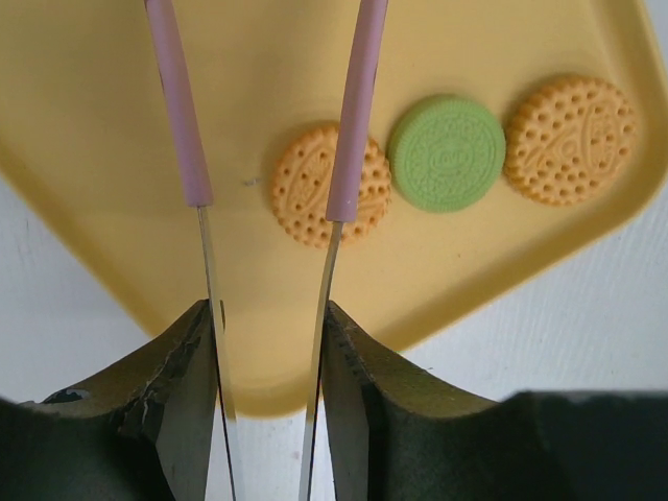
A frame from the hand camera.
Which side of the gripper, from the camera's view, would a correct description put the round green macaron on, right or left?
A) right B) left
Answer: A
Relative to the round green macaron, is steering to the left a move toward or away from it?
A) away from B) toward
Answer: A
